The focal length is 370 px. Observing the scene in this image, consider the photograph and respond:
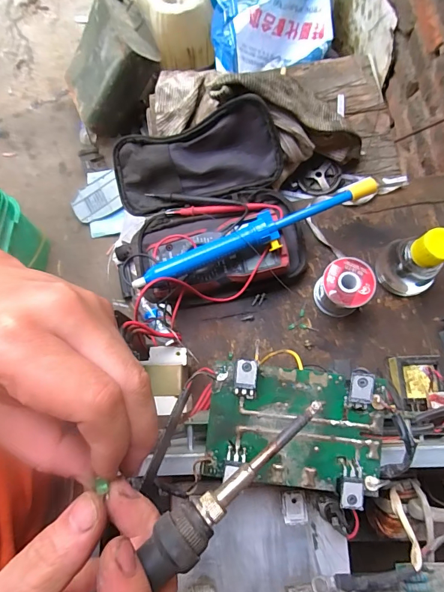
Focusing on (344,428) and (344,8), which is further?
(344,8)

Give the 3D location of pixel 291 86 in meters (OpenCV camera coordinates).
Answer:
(0.091, -0.272, 0.484)

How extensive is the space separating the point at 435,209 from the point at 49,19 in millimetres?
2357

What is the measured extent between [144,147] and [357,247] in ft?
1.106

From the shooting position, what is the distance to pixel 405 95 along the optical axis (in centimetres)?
95.5

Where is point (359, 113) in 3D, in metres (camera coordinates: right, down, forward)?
(0.216, -0.286, 0.583)

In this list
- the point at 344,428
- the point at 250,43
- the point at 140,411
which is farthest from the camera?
the point at 250,43

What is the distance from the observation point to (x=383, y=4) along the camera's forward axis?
3.138ft

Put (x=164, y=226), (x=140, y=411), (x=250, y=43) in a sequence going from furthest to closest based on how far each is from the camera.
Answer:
(x=250, y=43)
(x=164, y=226)
(x=140, y=411)

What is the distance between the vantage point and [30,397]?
14.2 centimetres

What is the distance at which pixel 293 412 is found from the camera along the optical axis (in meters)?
0.275

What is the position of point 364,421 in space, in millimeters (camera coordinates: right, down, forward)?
(104, 91, 272)

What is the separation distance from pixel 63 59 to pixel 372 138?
6.288 feet

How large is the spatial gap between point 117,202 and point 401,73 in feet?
3.395

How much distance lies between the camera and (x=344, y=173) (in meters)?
0.566

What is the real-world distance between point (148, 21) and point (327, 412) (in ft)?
4.786

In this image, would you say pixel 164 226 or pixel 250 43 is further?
pixel 250 43

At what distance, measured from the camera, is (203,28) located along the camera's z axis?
1244mm

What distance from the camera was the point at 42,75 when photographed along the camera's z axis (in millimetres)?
1874

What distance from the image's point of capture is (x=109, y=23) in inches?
49.43

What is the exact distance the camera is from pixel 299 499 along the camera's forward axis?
32.5 centimetres

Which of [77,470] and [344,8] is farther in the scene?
[344,8]

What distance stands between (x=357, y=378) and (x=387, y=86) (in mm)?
1046
